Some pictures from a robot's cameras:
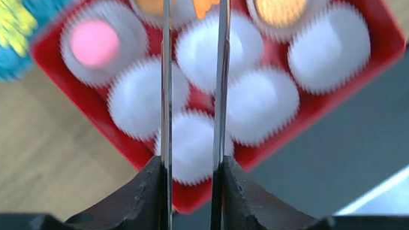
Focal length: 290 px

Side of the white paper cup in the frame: right.
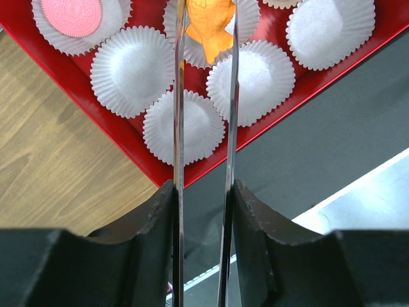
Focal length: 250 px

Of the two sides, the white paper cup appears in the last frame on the left.
